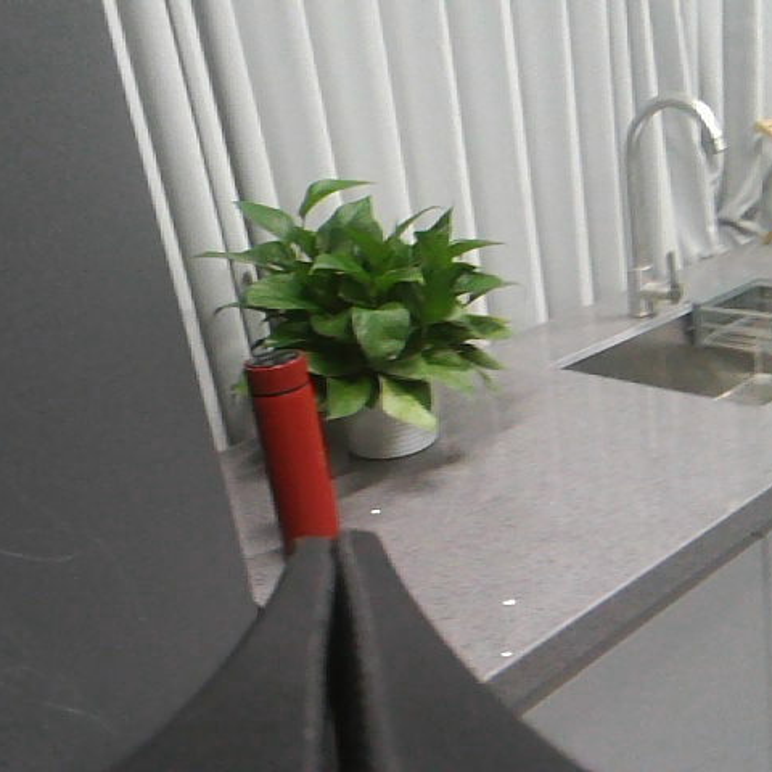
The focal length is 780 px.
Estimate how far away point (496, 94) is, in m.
1.361
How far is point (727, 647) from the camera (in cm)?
84.8
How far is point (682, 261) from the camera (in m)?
1.823
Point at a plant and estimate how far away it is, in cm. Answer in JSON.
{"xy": [354, 296], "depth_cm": 96.5}
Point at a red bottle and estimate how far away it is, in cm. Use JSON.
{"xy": [275, 373], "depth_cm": 77.7}
